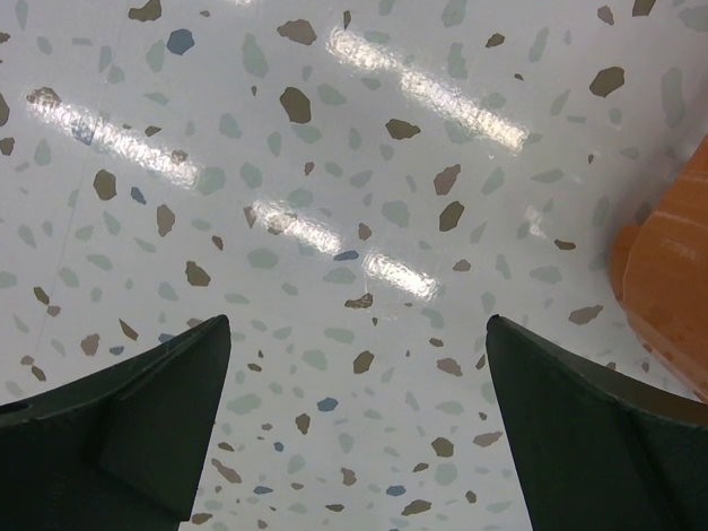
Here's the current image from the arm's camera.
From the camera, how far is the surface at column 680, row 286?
~191 mm.

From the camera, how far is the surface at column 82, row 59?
~251 mm.

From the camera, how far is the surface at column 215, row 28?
~242 mm.

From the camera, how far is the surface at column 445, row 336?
~305 mm.

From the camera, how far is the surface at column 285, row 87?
~252 mm.

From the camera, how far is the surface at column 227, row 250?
~289 mm.

